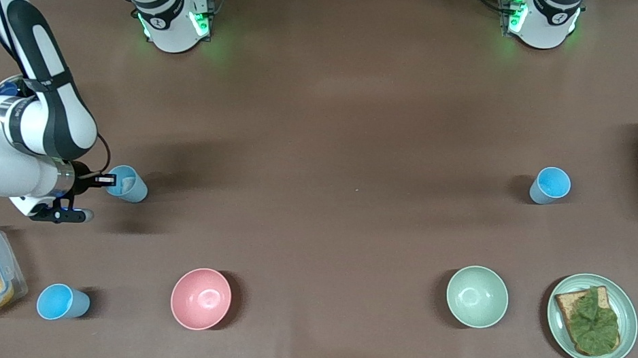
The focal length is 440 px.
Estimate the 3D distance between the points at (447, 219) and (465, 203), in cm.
6.1
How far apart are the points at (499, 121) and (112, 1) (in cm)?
119.4
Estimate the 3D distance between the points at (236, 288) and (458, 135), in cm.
68.0
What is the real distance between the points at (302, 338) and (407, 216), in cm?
38.1
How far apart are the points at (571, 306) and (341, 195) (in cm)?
58.8
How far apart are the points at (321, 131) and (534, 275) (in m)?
0.64
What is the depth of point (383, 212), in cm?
110.2
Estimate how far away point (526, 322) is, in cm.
100.6
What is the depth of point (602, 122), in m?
1.18
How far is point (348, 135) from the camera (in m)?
1.18
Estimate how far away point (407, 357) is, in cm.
98.6
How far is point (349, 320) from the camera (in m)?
1.02
